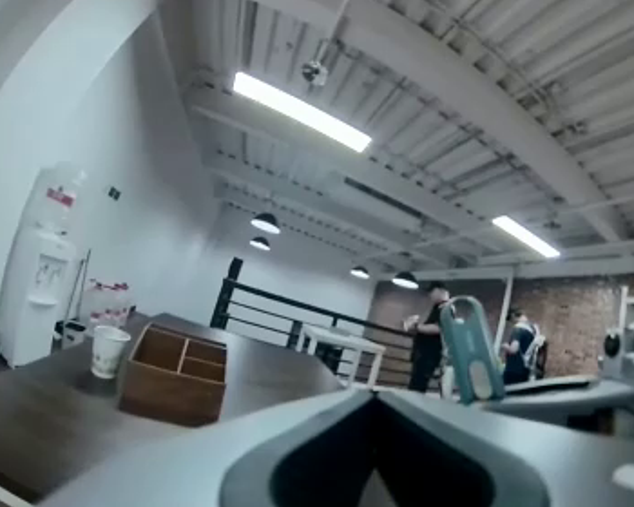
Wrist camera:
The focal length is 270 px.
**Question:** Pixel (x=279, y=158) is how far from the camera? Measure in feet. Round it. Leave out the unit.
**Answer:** 15

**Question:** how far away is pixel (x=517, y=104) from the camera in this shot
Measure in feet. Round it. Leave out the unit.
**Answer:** 6

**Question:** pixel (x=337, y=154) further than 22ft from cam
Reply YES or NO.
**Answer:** NO

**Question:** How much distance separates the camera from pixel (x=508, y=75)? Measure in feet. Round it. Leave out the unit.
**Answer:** 5

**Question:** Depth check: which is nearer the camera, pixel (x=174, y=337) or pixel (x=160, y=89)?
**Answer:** pixel (x=174, y=337)

